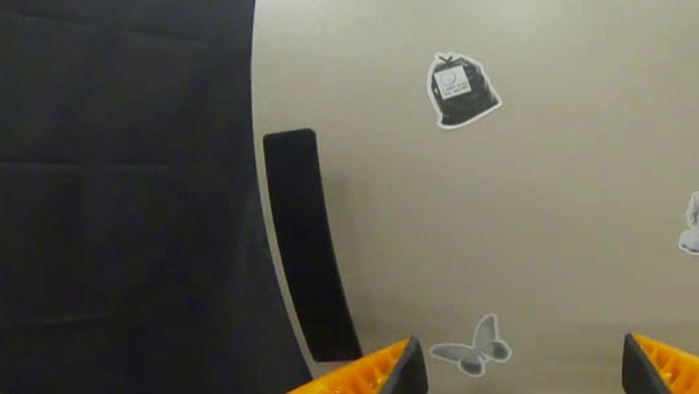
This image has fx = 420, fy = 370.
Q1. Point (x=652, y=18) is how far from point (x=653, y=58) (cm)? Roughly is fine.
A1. 4 centimeters

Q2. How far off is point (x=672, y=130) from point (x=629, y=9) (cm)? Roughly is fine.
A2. 11 centimeters

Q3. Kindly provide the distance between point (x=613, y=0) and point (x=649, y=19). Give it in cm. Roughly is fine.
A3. 3 centimeters

